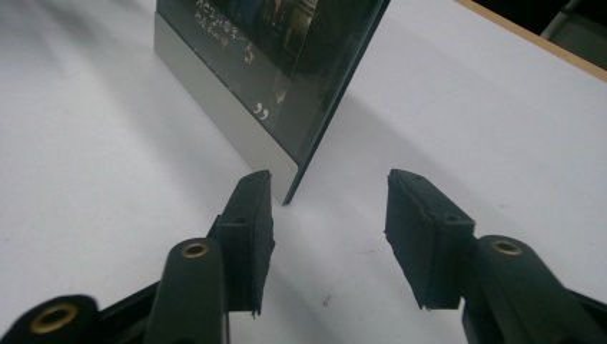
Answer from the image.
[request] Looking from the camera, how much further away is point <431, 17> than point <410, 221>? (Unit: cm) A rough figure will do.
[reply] roughly 26 cm
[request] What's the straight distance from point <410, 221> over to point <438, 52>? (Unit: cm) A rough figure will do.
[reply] roughly 27 cm
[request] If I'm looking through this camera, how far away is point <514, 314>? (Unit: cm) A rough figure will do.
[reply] roughly 5 cm
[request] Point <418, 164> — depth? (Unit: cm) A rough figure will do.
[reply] roughly 20 cm
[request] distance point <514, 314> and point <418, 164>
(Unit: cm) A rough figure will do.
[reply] roughly 16 cm
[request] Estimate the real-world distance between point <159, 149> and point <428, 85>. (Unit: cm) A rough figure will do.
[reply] roughly 21 cm
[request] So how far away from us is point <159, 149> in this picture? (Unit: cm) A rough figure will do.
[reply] roughly 17 cm
